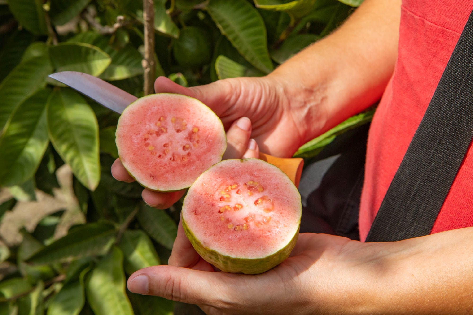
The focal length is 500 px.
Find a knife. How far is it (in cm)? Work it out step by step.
Location: (126, 99)
Opposite edges: (50, 75), (300, 171)
Size in the image = sqrt((300 - 50)^2 + (171 - 75)^2) = 268 px
Real size: about 19.4 cm
Distance = focal length * real size / size in the image = 500 * 19.4 / 268 = 36.2 cm
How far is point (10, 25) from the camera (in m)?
0.465
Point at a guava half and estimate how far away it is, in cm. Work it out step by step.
Location: (243, 216)
Opposite edges: (182, 205), (299, 224)
Size in the image = sqrt((299 - 182)^2 + (224 - 205)^2) = 119 px
Real size: about 7.6 cm
Distance = focal length * real size / size in the image = 500 * 7.6 / 119 = 31.9 cm
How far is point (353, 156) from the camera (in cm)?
42.0
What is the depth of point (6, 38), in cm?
46.6
